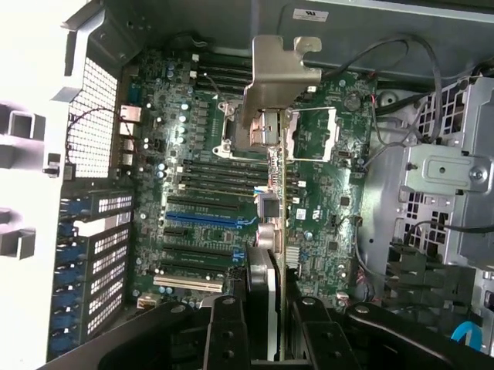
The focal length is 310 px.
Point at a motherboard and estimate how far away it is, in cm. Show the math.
Location: (189, 158)
Edges: (122, 175), (360, 199)
Size in pixels = √((360 - 122)² + (199 - 175)²) = 239 px
Physical size ≈ 30.0 cm
Depth = focal length × physical size / size in pixels = 310 × 30.0 / 239 = 38.9 cm
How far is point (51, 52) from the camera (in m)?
0.397
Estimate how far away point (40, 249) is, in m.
0.236
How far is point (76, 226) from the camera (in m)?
0.277
